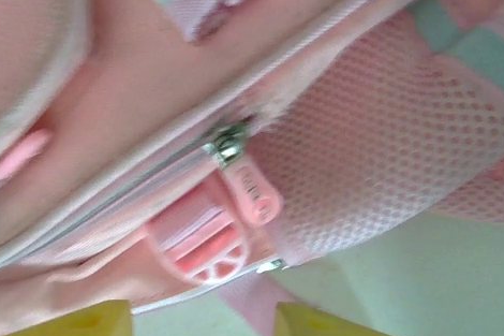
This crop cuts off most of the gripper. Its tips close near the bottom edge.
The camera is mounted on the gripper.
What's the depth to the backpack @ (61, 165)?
approximately 13.9 cm
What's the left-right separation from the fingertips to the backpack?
left by 4.7 cm
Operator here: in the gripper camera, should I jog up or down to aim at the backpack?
up
